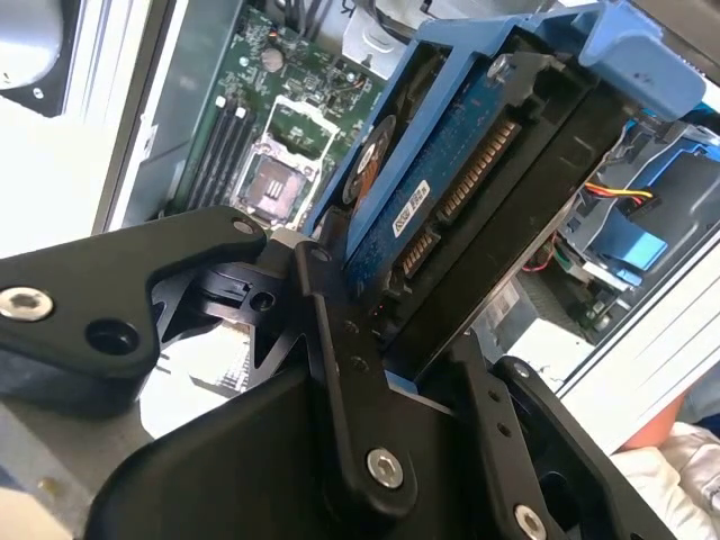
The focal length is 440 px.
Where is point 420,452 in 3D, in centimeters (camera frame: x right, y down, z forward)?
(1.1, 3.2, 8.0)

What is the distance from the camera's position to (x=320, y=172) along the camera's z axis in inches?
17.98

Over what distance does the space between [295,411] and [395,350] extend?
0.04 metres

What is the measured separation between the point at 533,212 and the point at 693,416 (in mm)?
1154

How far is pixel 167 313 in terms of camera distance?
91mm

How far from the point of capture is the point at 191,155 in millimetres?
453

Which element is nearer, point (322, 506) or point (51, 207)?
point (322, 506)

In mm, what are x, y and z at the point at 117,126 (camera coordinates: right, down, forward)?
(-166, -100, 300)

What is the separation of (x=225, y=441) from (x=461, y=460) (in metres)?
0.04

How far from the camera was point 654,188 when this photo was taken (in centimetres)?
39.6

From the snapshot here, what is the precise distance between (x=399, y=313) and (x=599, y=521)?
0.183 ft

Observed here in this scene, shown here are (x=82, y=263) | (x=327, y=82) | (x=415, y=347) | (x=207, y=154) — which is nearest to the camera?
(x=82, y=263)

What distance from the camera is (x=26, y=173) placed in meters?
0.49

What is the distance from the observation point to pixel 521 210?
0.293 feet

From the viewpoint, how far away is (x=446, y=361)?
108mm

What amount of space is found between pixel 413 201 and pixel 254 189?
0.39 meters

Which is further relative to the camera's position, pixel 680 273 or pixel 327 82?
pixel 327 82

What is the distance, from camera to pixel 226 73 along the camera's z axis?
1.372 feet

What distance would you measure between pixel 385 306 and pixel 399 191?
3.3cm

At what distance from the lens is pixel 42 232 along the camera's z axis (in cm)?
52.6

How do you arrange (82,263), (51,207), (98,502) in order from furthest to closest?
(51,207) → (82,263) → (98,502)

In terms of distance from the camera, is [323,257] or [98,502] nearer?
[98,502]

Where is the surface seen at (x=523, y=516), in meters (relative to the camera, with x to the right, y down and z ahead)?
(0.026, 0.038, 0.069)
